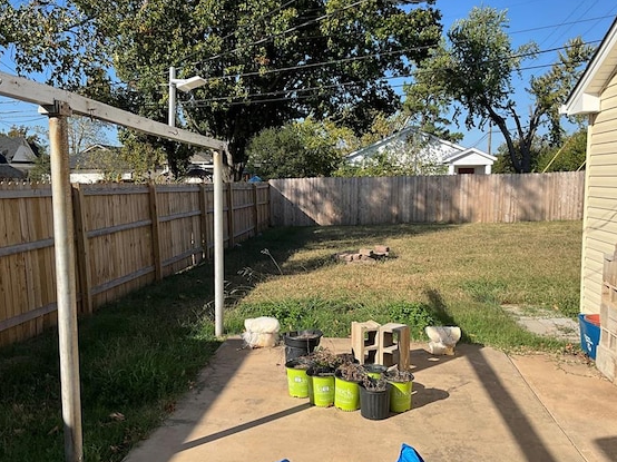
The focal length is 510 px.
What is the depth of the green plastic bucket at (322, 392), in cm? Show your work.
Edge pixels: (321, 373), (321, 407)
True size ≈ 25.1 cm
Size in pixels = 407 - 373 = 34 px
Depth = focal length · true size / size in pixels = 510 · 25.1 / 34 = 376.5 cm
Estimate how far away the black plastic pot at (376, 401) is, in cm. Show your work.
Edge pixels: (374, 387), (374, 420)
True size ≈ 22.9 cm
Size in pixels = 420 - 387 = 33 px
Depth = focal length · true size / size in pixels = 510 · 22.9 / 33 = 353.9 cm
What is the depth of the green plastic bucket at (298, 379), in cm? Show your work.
Edge pixels: (294, 359), (299, 398)
True size ≈ 30.8 cm
Size in pixels = √((299 - 294)² + (398 - 359)²) = 39 px
Depth = focal length · true size / size in pixels = 510 · 30.8 / 39 = 402.8 cm
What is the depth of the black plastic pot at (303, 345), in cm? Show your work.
Edge pixels: (283, 336), (321, 336)
True size ≈ 33.5 cm
Size in pixels = 321 - 283 = 38 px
Depth = focal length · true size / size in pixels = 510 · 33.5 / 38 = 449.6 cm
